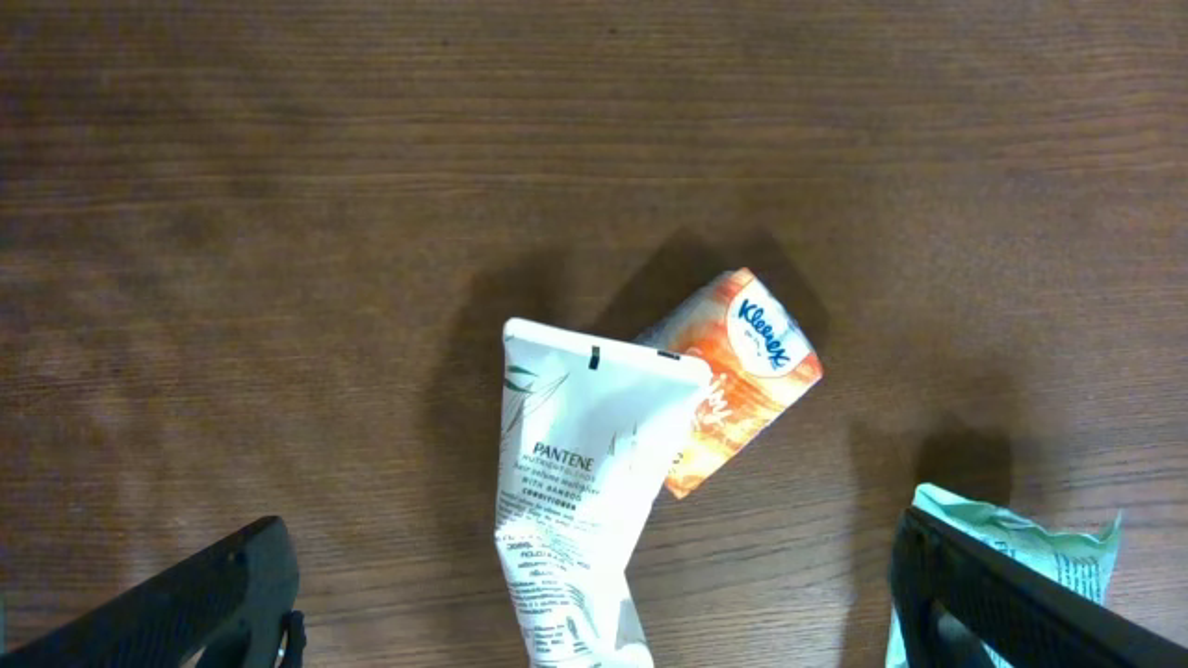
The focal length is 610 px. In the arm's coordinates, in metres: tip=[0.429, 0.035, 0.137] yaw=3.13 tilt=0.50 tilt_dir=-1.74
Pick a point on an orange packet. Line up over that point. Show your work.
Orange packet: at (732, 327)
Going straight down, the gripper lands at: (564, 450)
Offset right in the picture: about 0.061 m
Offset up in the picture: about 0.042 m
Picture right, in the arm's axes = (cos(yaw), sin(yaw)) = (cos(3.13), sin(3.13)) = (-1.000, 0.012)
Picture up, in the arm's axes = (-sin(yaw), cos(yaw)) = (-0.012, -1.000)
Move = offset right * picture right + offset up * picture up = 0.061 * (-1.000, 0.012) + 0.042 * (-0.012, -1.000) = (-0.062, -0.041) m
Goal = tip + move = (0.429, 0.035) + (-0.062, -0.041) = (0.367, -0.006) m
Distance to move = sqrt((-0.062)^2 + (-0.041)^2) = 0.074 m
Lined up before the move (within 0.02 m)? 0.074 >= 0.02, so no
